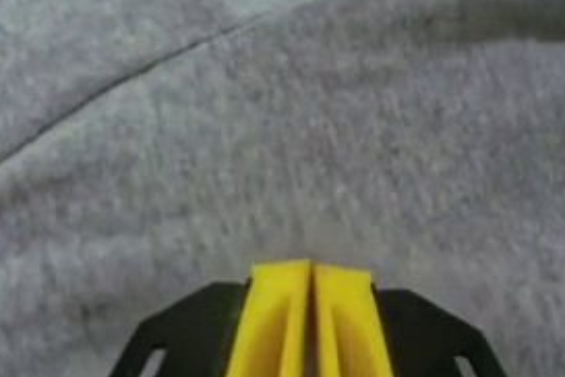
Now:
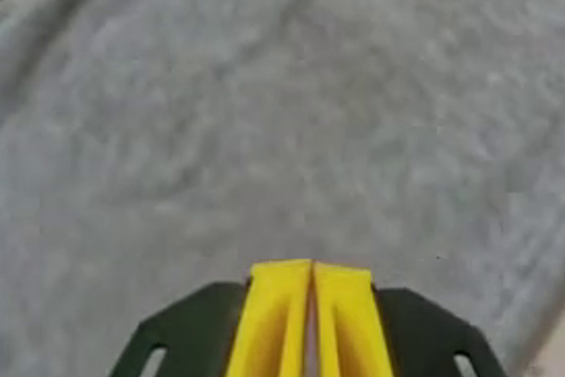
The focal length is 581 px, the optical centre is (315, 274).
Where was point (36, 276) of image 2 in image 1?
out of view
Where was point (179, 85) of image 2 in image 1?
out of view
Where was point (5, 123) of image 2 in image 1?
[557, 38]
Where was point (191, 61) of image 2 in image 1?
out of view
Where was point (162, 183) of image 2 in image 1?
out of view
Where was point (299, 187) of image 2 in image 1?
out of view
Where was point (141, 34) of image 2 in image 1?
out of view
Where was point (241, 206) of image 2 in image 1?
out of view
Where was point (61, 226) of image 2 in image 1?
out of view
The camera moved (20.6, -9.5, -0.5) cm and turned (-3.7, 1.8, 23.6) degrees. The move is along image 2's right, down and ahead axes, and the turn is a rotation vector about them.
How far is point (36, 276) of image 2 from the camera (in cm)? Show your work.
Same point in image 1: out of view, so can't triangulate
Estimated depth ≈ 23.7 cm
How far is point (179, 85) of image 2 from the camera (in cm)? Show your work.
Same point in image 1: out of view, so can't triangulate
Estimated depth ≈ 25.6 cm
